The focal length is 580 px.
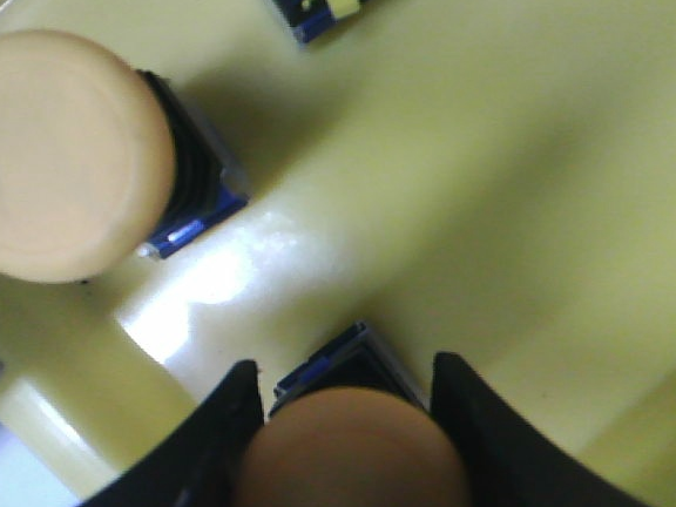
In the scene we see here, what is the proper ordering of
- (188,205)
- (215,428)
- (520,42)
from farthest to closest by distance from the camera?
1. (520,42)
2. (188,205)
3. (215,428)

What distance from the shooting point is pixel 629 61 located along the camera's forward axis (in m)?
0.160

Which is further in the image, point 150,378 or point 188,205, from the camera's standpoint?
point 150,378

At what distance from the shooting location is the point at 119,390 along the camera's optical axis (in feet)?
0.511

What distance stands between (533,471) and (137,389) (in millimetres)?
118

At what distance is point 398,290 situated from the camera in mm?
166

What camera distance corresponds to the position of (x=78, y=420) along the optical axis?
0.143m

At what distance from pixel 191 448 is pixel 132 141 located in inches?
1.82

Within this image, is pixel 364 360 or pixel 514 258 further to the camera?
pixel 514 258

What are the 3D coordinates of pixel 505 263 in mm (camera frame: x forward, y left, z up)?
(165, -48, -3)

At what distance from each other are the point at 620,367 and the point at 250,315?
10.8 cm

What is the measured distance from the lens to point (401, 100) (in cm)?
16.1

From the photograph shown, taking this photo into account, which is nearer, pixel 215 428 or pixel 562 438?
pixel 215 428

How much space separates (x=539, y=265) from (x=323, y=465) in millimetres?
100

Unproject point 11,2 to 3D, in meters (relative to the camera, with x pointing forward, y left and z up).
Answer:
(0.159, 0.090, 0.069)

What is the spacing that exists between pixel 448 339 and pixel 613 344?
47mm

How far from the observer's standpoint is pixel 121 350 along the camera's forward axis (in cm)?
16.5

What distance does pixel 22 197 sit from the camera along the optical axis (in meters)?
0.089

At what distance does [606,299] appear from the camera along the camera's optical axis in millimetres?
166

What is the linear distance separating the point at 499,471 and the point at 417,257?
0.091m

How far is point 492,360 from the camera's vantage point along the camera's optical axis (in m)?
0.168

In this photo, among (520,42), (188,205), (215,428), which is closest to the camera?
(215,428)

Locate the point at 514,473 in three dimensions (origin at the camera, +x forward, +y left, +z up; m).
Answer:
(0.074, -0.022, -0.028)
